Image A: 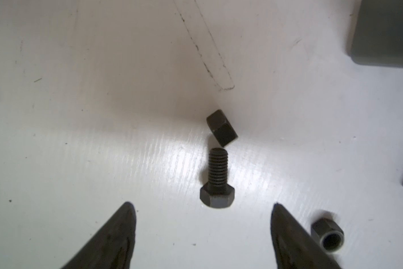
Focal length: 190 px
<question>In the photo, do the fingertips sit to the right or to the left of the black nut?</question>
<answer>left</answer>
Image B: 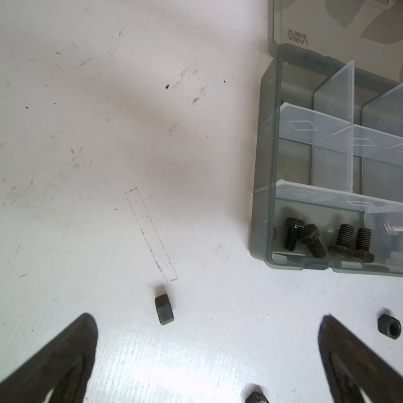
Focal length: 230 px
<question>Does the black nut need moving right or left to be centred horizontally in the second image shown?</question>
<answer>left</answer>
